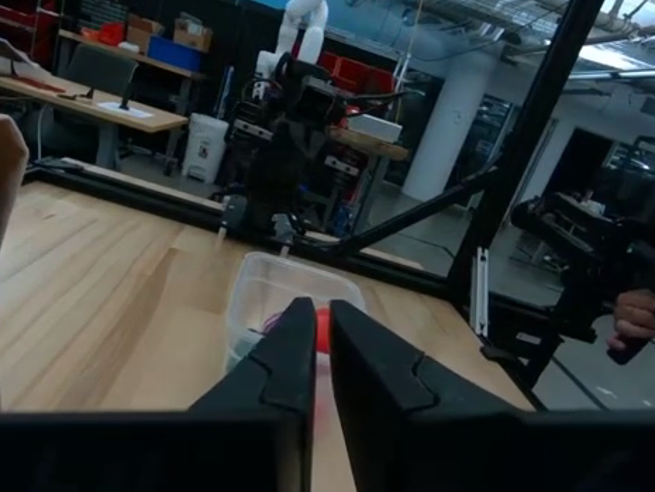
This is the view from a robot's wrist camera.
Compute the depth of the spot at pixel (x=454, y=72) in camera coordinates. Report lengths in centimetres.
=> 498.6 centimetres.
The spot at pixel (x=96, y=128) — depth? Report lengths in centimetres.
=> 242.0 centimetres.
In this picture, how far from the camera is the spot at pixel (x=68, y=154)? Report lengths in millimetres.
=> 2405 millimetres.
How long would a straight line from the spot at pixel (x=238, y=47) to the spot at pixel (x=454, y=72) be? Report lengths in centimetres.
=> 244.1 centimetres.
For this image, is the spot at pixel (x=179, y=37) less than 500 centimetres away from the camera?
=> Yes.
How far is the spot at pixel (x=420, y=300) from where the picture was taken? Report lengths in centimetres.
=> 79.8 centimetres.
